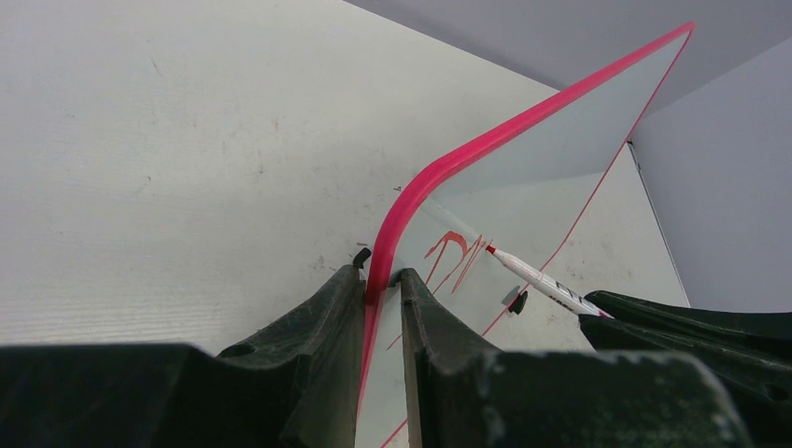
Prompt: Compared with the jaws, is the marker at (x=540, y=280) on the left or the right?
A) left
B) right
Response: B)

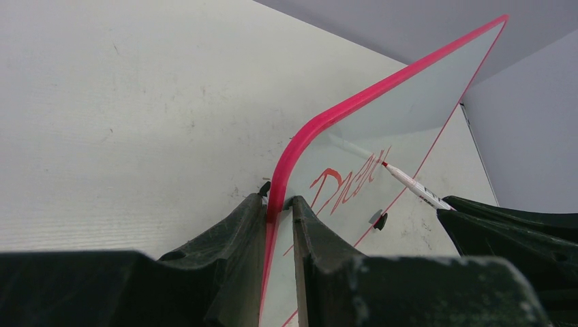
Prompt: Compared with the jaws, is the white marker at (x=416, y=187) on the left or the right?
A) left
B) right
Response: B)

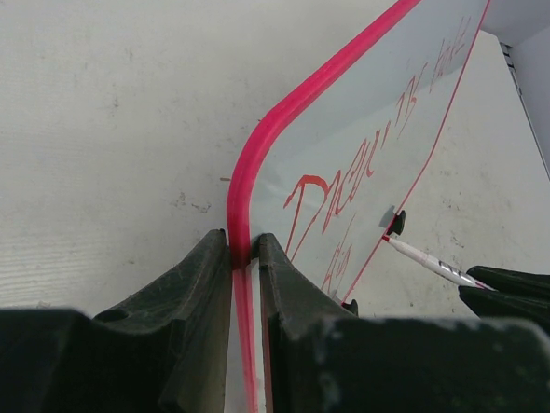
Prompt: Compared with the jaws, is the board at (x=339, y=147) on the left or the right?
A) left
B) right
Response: B)

